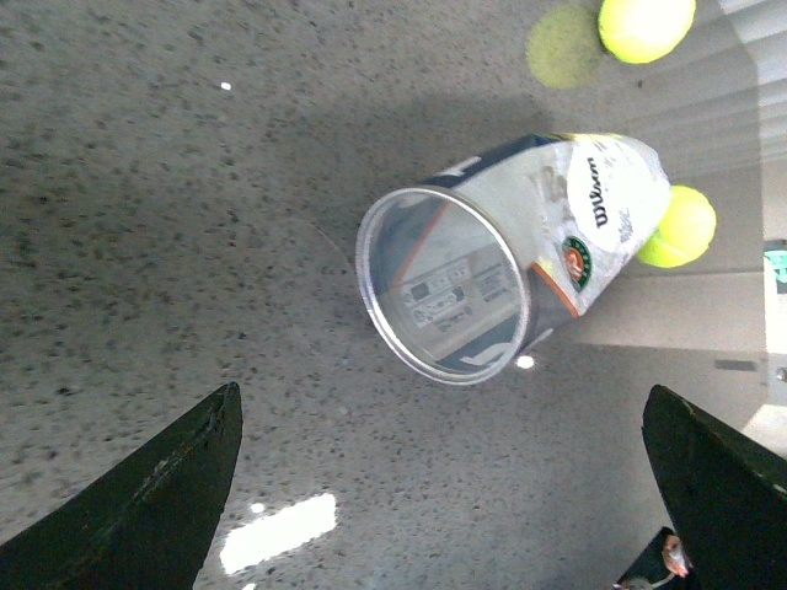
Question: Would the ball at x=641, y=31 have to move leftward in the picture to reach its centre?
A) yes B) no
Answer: A

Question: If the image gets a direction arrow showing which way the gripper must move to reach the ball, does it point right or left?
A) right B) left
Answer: A

